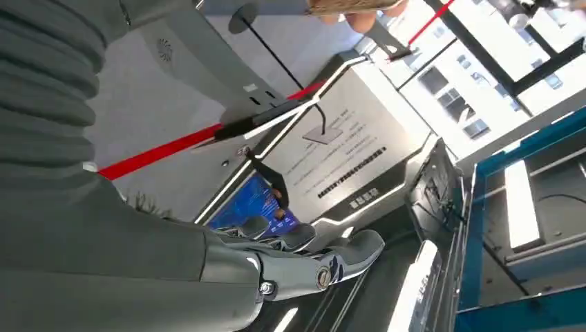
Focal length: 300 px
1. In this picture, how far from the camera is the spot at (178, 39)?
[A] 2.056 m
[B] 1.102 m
[B] 1.102 m
